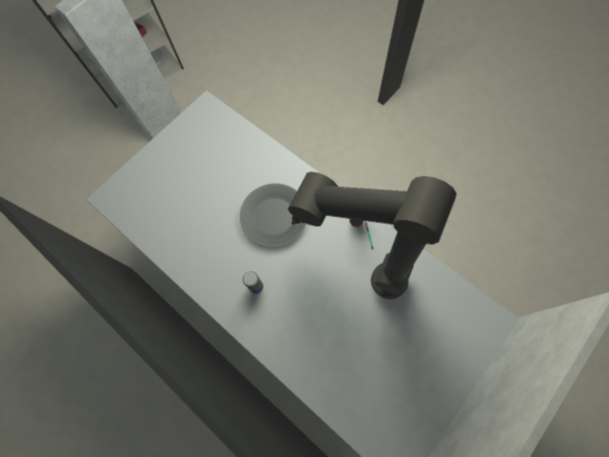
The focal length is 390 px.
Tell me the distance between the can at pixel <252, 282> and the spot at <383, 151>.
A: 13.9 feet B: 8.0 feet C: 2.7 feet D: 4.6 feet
D: 4.6 feet
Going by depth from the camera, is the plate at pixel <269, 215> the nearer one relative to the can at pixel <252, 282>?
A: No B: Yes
A: No
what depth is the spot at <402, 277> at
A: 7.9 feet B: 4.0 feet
B: 4.0 feet
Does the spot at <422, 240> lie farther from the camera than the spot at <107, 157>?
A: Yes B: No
B: No
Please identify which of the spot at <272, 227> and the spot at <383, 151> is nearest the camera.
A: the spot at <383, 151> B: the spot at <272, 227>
B: the spot at <272, 227>
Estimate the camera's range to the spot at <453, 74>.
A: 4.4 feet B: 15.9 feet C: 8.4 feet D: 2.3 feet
C: 8.4 feet
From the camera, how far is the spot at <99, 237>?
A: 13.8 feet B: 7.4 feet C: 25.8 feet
B: 7.4 feet
